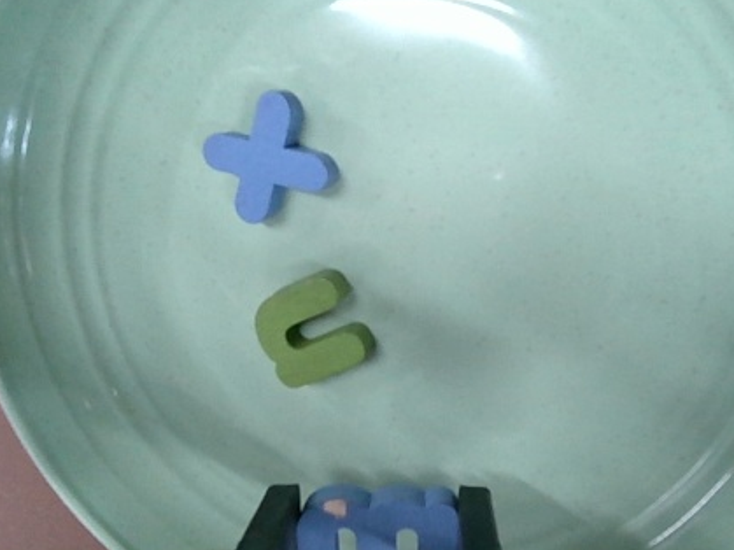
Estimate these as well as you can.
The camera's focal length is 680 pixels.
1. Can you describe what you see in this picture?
A blue plus- or x-shaped piece and a green letter-shaped piece lie in a glossy pale green dish, while a blue object sits between the black gripper fingers at the bottom.
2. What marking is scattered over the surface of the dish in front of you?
Tiny faint speckles
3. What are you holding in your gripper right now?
A blue object with a pink spot
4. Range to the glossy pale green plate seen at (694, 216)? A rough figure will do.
0.14 m
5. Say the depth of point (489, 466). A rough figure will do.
0.17 m
